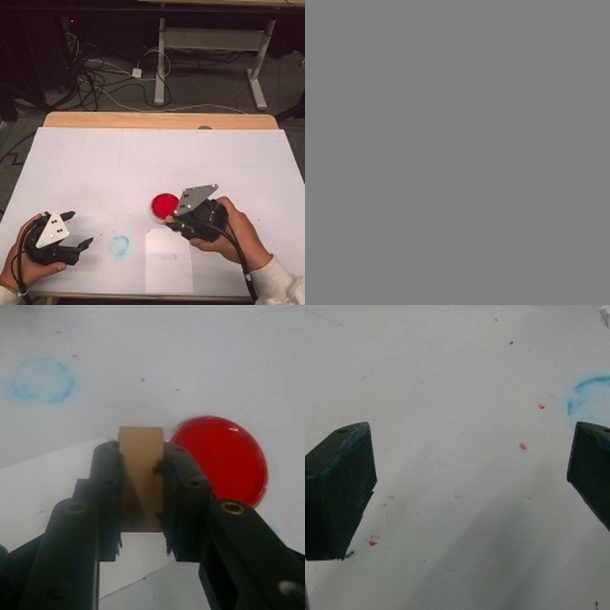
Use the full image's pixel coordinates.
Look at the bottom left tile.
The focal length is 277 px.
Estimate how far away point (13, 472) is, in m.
0.19
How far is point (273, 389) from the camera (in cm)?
25.0
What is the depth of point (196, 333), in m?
0.26
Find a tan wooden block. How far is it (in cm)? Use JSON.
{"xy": [140, 468], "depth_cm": 9.5}
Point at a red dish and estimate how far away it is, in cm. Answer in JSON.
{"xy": [221, 462], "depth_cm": 20.3}
